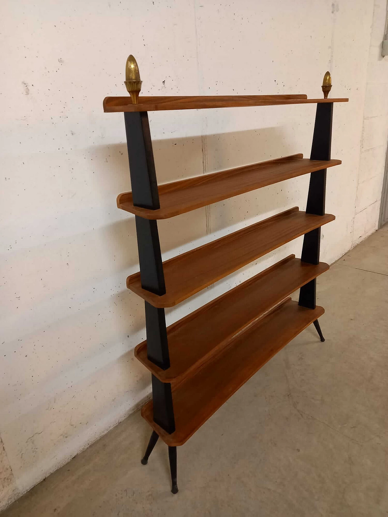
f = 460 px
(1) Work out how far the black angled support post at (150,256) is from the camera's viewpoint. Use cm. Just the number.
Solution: 157
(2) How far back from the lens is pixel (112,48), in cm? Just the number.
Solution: 167
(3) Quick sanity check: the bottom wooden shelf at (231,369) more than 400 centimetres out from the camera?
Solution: no
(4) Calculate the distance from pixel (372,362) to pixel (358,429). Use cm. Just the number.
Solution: 48
